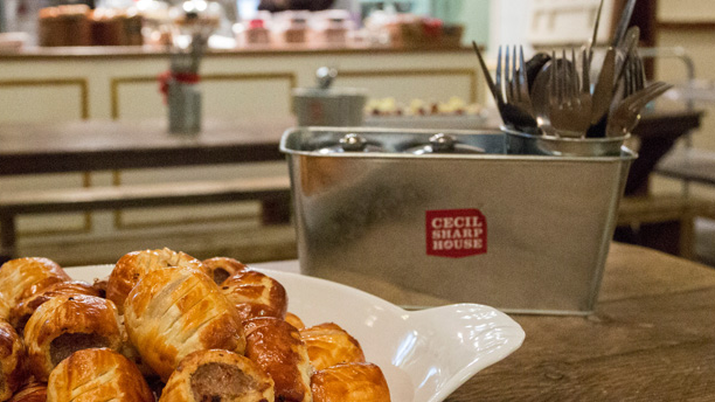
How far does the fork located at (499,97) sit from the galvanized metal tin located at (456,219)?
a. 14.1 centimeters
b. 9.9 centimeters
b.
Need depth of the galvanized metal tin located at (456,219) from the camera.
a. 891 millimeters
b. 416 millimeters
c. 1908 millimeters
a.
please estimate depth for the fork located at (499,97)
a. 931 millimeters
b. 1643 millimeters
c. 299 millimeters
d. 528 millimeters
a.
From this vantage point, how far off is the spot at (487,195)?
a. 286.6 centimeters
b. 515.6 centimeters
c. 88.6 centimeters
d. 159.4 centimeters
c.
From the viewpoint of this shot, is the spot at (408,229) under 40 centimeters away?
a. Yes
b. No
b.
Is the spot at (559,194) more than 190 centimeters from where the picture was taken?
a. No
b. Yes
a.
